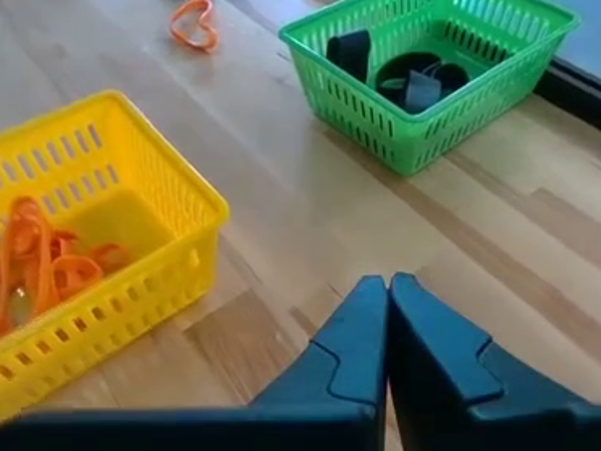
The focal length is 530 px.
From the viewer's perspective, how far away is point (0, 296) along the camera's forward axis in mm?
227

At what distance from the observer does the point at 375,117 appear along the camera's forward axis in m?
0.273

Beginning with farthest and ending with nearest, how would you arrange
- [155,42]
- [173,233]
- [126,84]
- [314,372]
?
[155,42] → [126,84] → [173,233] → [314,372]

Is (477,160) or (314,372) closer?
(314,372)

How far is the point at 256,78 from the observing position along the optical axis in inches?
14.51

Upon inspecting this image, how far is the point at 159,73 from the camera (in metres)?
0.377

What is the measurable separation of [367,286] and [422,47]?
32.1 cm

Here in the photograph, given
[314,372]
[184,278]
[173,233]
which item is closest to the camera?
[314,372]

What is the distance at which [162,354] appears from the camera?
0.782ft

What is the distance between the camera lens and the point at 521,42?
1.091 ft

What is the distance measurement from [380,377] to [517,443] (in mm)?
21

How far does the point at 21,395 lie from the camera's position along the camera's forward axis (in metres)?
0.213

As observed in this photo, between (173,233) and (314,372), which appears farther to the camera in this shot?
(173,233)

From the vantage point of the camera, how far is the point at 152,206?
11.18 inches

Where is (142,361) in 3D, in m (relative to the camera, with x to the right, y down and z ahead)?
(-0.068, 0.059, 0.237)

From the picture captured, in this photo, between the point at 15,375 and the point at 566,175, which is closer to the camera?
the point at 15,375

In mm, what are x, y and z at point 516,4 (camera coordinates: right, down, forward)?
(141, -144, 325)

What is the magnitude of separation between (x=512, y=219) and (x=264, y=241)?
0.442 feet

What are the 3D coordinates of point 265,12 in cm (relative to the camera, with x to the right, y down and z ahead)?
(-2.8, -17.6, 42.8)

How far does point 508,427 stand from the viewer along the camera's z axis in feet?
0.159

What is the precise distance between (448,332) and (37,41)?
1.420ft

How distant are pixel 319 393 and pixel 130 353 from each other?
0.199 meters

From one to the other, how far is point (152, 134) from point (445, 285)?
0.156 metres
